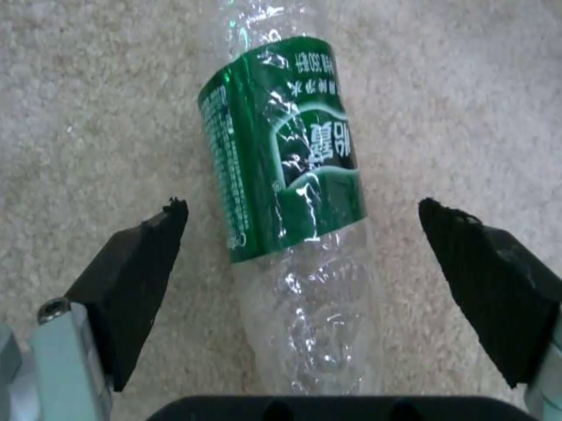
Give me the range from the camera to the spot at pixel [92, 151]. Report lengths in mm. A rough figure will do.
140 mm.

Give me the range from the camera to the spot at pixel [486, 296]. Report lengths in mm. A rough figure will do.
87 mm.

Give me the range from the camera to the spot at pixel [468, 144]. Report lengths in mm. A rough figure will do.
201 mm.

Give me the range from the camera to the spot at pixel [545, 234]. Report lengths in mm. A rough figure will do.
206 mm.

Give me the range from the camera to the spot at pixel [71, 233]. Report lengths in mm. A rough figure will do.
133 mm.

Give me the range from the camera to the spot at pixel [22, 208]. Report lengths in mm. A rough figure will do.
130 mm.

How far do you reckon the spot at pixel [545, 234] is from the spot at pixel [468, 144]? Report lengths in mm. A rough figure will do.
76 mm.

